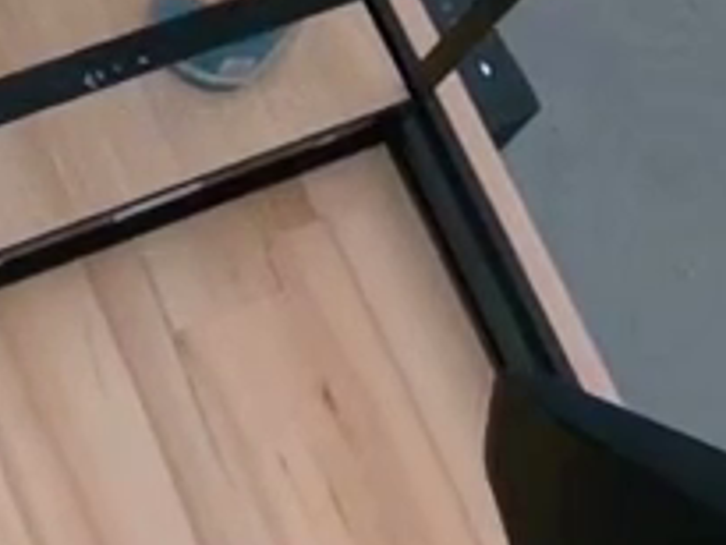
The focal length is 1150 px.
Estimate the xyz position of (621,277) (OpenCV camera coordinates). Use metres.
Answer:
(0.284, 0.004, 1.450)

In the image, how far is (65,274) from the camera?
42.4 centimetres

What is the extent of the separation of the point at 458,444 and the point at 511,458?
13.71 inches

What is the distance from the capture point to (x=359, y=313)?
0.46 metres

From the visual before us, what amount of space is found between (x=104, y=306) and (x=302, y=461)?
0.09 m

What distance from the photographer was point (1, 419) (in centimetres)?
40.6

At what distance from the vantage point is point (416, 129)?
0.46 metres

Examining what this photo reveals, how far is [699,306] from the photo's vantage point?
1470 millimetres

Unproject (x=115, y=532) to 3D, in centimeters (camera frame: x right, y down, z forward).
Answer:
(-8.9, 9.4, 41.0)

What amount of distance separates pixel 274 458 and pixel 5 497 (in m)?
0.10

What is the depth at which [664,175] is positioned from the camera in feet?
4.91

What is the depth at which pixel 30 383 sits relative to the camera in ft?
1.35

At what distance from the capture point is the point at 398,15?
448 millimetres

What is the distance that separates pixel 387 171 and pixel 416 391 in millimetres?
87

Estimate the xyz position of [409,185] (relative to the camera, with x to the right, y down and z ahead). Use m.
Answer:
(0.015, -0.035, 0.472)

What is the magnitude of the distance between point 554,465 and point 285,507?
0.34 metres

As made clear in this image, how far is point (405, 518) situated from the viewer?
1.453 feet
